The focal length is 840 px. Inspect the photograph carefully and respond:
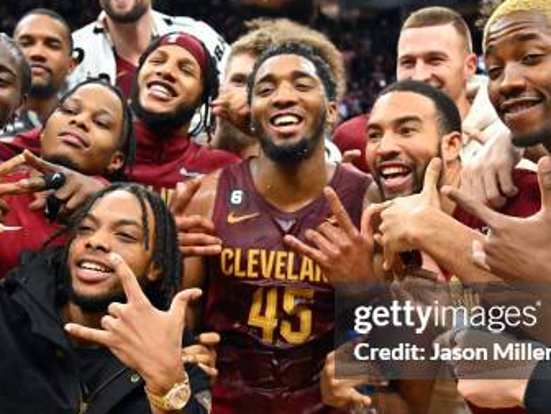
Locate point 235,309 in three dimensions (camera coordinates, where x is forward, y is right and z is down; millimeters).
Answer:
(3206, -155, 394)

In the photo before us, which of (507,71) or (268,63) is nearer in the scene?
(507,71)

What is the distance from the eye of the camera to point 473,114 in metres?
4.60

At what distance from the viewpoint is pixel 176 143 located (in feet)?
13.3

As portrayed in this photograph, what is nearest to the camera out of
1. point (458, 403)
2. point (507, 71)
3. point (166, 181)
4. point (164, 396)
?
point (164, 396)

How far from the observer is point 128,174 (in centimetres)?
359

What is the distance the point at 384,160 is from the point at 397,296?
25.5 inches

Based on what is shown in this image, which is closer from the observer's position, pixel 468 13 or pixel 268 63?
pixel 268 63

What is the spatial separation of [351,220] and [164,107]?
123 cm

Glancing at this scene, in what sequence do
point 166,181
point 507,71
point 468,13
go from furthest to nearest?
point 468,13 > point 166,181 > point 507,71

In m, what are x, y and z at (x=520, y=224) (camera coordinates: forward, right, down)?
(2.18, 0.63, 0.04)

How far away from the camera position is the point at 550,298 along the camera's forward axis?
2138 millimetres

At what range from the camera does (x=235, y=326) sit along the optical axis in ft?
10.5

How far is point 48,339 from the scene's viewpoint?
239 cm

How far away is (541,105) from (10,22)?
805 inches

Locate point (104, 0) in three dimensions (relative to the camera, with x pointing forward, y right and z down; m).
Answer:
(5.43, -1.12, -1.34)

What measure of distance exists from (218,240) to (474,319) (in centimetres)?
113

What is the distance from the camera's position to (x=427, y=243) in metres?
2.35

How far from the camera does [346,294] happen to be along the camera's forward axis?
288cm

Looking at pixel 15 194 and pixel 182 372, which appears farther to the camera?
pixel 15 194

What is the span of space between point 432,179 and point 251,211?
939 millimetres

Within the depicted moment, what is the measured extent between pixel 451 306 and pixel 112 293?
1.04 metres

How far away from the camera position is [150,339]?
2077 mm
